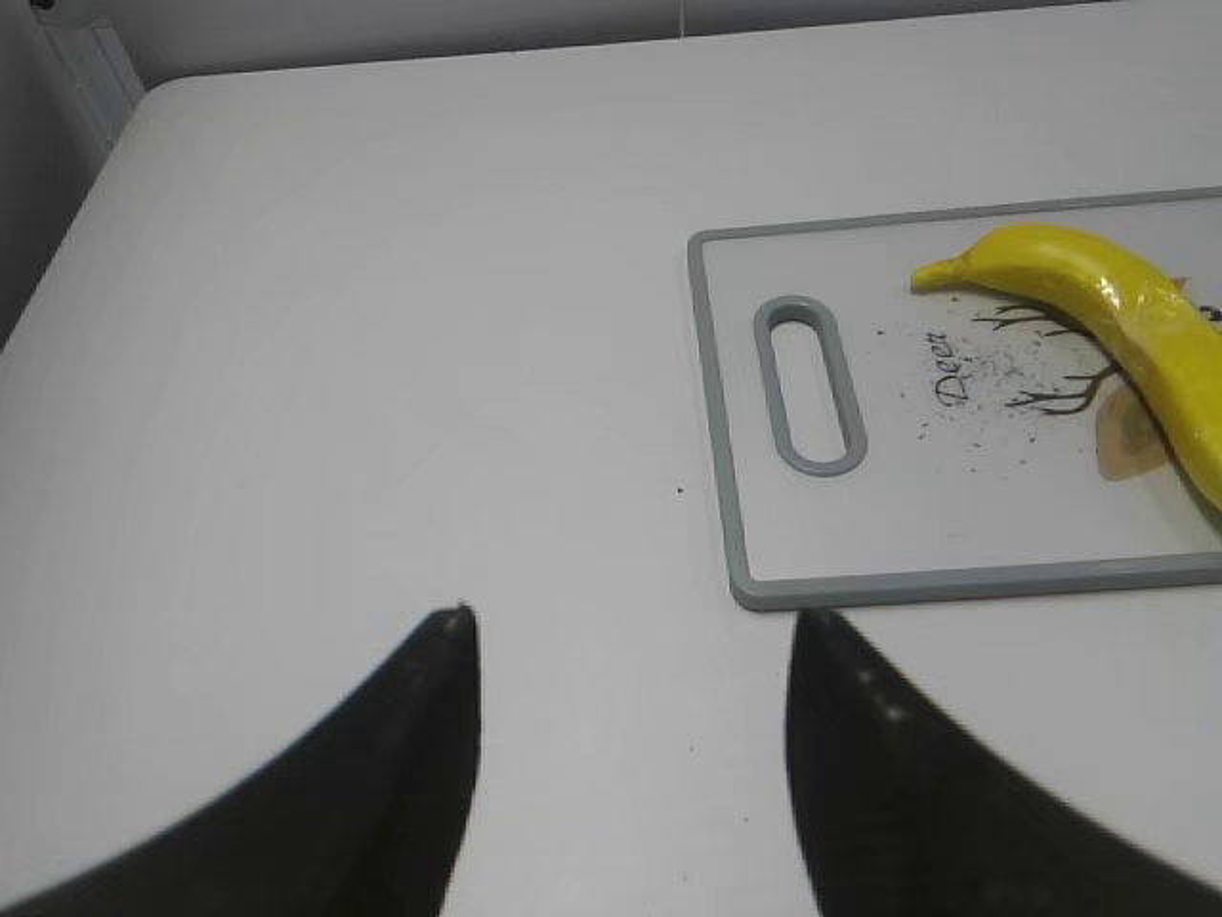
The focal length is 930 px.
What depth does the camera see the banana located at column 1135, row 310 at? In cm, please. It's roughly 41.6 centimeters from the lens.
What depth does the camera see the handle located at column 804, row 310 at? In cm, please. It's roughly 46.9 centimeters from the lens.
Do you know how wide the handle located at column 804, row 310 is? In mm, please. About 41 millimeters, judging by the image.
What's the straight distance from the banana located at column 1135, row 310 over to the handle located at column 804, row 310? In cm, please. Close to 14.4 centimeters.
